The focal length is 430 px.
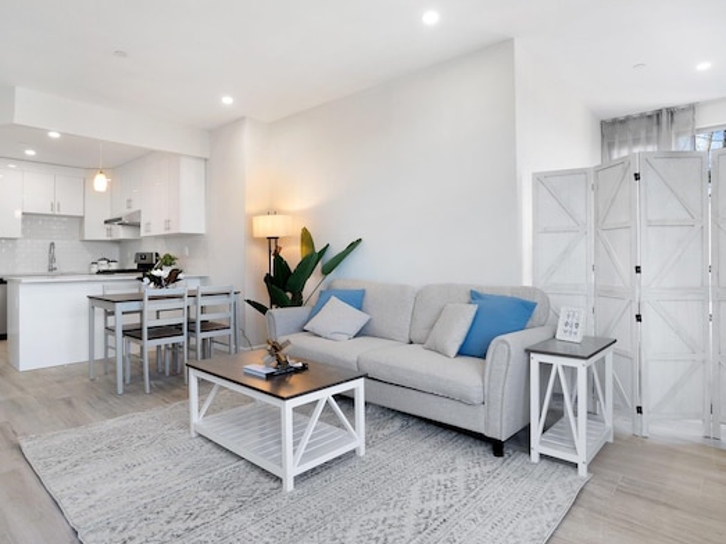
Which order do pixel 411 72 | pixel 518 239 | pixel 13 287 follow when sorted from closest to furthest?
pixel 518 239, pixel 411 72, pixel 13 287

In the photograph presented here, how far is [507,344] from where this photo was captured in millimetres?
2334

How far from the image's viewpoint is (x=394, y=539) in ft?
5.61

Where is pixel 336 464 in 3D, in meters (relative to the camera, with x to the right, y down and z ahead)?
(-0.14, 1.03, 2.33)

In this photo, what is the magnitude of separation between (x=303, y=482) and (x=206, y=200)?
4401mm

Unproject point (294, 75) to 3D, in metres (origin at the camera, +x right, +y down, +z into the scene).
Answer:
(-0.62, -1.80, 3.96)

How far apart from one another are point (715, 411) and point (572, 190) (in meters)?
1.68

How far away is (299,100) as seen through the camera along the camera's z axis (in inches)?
180

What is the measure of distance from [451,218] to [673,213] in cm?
153

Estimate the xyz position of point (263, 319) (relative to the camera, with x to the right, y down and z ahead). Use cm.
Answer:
(-116, 56, 510)

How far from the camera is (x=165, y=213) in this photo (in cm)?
572

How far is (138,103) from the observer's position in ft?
15.2

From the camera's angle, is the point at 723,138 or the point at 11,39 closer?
the point at 11,39

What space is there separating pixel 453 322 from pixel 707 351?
1610 mm

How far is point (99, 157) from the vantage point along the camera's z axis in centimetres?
613

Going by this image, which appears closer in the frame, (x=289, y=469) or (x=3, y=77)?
(x=289, y=469)

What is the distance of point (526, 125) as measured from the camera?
10.9 ft

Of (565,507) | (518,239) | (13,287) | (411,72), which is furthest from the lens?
(13,287)

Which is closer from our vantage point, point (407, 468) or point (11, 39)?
point (407, 468)

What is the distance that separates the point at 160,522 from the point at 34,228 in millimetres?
6760

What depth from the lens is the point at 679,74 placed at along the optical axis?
3.76 m

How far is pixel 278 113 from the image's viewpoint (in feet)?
16.2

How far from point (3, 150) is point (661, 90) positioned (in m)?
7.76
